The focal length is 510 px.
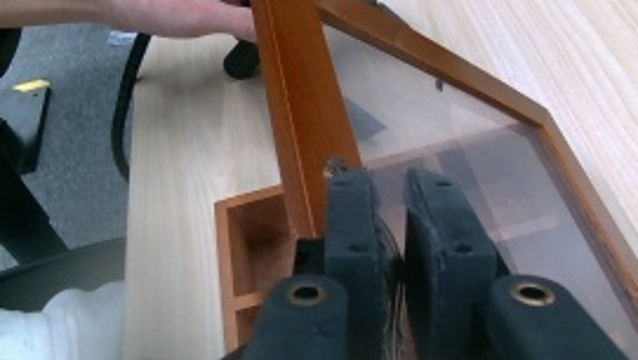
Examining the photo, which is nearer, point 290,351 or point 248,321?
point 290,351

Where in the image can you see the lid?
[302,111]

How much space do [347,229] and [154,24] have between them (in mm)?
281

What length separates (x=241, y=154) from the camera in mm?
388

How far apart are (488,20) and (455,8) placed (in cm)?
3.2

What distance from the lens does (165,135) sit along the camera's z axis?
41.3 cm

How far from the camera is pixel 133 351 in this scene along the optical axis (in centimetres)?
31.6

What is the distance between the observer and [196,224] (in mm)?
360

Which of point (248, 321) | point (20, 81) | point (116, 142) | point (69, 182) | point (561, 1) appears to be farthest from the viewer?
point (20, 81)

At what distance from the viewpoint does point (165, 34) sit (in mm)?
329

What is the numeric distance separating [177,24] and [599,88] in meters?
0.296

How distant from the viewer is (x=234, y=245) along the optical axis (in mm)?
294

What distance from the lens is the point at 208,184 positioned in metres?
0.377

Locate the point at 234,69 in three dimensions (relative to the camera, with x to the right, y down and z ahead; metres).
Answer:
(-0.068, -0.090, 0.420)

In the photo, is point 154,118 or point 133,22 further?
point 154,118

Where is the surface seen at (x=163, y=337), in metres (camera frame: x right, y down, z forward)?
(-0.095, 0.097, 0.317)

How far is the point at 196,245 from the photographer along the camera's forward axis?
350 millimetres

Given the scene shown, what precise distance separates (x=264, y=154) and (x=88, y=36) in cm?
149.2
